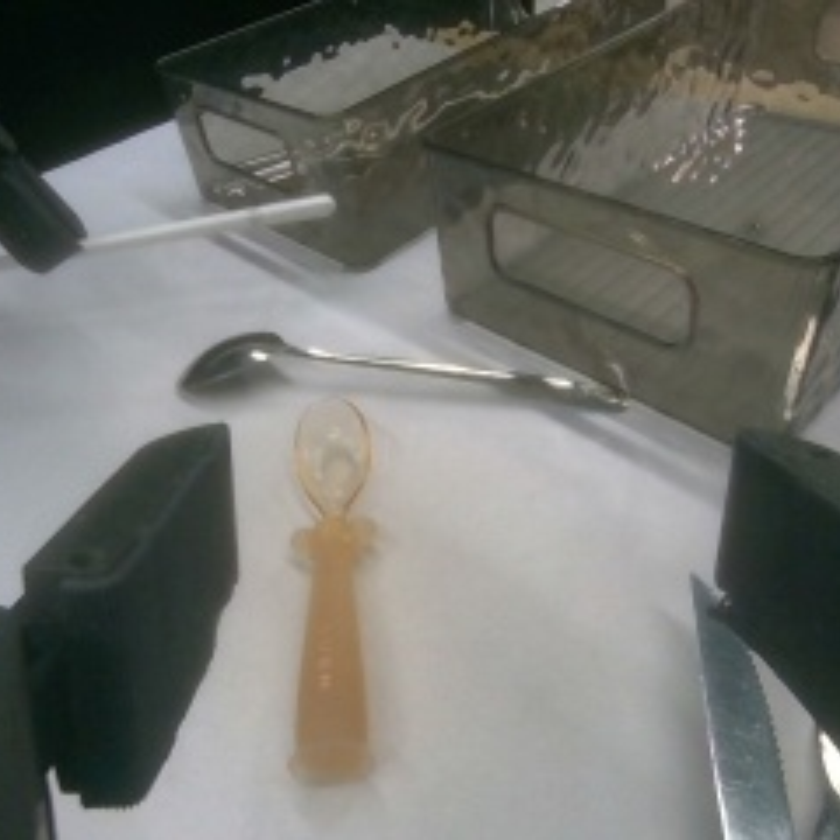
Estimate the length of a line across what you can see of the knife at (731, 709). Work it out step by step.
Real span ≈ 1.4 cm
Endpoints: (707, 714), (766, 704)
Span in pixels = sqrt((766 - 707)^2 + (714 - 704)^2) = 60 px
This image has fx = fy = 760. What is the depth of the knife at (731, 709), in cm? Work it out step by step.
Depth = focal length * real span / span in pixels = 760 * 1.4 / 60 = 17.7 cm
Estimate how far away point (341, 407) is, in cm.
29.5
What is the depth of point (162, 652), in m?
0.077
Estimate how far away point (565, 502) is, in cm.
24.8
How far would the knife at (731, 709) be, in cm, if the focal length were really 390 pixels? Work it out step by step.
Depth = focal length * real span / span in pixels = 390 * 1.4 / 60 = 9.1 cm
